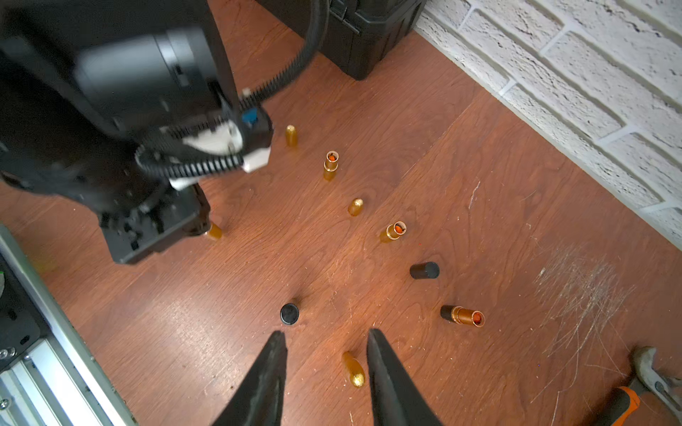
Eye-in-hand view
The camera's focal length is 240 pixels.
Prompt: Which of these two is further from the camera: the upright black lipstick at pixel (290, 313), the spot at (479, 301)?
Response: The spot at (479, 301) is further.

Prompt: The spot at (137, 66) — depth? A rough figure will do.
Response: Somewhere near 0.10 m.

Prompt: If you measured straight from the capped gold lipstick at pixel (354, 368) to the upright black lipstick at pixel (290, 313) with a ruler, what would you get? A rough figure will do.
Response: About 0.09 m, straight-line.

Prompt: Does the capped gold lipstick at pixel (354, 368) or the spot at (489, 412) sit farther from the camera?
Response: The spot at (489, 412) is more distant.

Prompt: Estimate the distance between the camera and the spot at (508, 21). A rough figure will do.
Response: The depth is 0.39 m.

Prompt: Which one's nearer, the spot at (121, 80) or the spot at (475, 269)?
Response: The spot at (121, 80) sits closer.

